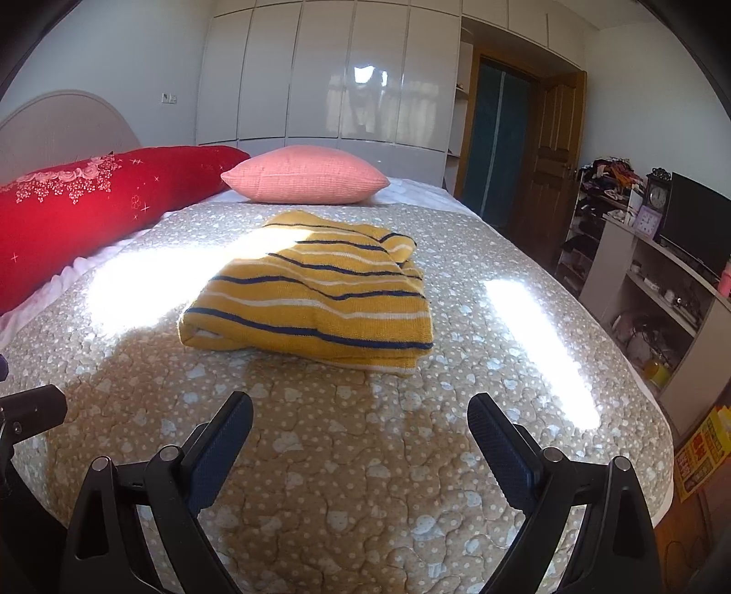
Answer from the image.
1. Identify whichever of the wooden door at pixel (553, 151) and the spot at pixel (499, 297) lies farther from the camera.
The wooden door at pixel (553, 151)
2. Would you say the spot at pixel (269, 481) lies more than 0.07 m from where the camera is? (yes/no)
Yes
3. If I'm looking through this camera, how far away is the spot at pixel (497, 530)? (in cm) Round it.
~12 cm
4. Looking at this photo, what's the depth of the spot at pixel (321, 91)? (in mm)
~1627 mm
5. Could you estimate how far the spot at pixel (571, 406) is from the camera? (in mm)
~193 mm
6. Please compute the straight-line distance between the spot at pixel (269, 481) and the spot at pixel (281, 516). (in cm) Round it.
~2 cm
